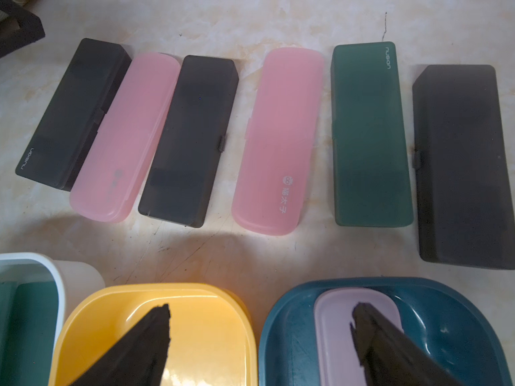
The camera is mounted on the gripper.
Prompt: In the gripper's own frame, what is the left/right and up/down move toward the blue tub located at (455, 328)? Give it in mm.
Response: right by 154, then down by 80

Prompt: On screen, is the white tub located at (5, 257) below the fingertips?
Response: no

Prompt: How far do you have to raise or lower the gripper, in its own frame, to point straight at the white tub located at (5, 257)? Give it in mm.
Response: down by 54

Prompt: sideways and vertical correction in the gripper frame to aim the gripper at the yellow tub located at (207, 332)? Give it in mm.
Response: left by 58, then down by 133

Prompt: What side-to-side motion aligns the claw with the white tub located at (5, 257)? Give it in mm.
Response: left by 243

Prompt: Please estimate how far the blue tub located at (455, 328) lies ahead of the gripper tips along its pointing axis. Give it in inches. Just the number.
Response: 2.2

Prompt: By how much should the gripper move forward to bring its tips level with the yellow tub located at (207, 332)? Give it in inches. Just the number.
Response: 3.4

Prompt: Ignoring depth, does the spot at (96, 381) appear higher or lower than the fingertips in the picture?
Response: lower

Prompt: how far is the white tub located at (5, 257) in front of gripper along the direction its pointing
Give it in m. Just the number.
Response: 0.101

